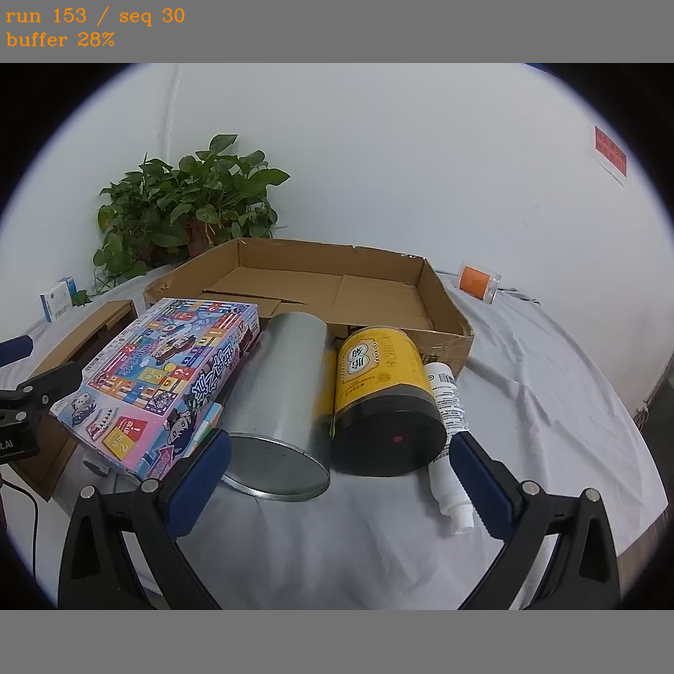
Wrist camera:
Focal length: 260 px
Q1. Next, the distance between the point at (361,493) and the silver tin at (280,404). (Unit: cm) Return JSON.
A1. {"estimate_cm": 9.7}

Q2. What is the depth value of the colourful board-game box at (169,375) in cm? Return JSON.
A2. {"estimate_cm": 14.6}

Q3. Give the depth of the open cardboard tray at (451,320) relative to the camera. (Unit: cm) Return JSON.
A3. {"estimate_cm": 32.4}

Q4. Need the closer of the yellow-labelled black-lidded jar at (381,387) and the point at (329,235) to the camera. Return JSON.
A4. {"estimate": "yellow-labelled black-lidded jar at (381,387)"}

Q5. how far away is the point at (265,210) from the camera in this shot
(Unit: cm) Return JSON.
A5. {"estimate_cm": 55.2}

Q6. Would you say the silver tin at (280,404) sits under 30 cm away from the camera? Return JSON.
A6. {"estimate": true}

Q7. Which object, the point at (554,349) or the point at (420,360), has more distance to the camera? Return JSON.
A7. {"estimate": "point at (554,349)"}

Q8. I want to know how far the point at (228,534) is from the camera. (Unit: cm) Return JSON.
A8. {"estimate_cm": 13.7}

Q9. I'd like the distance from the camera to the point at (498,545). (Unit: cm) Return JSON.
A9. {"estimate_cm": 13.4}

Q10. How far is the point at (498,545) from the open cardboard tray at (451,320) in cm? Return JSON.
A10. {"estimate_cm": 27.7}

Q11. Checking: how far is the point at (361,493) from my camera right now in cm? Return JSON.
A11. {"estimate_cm": 17.9}

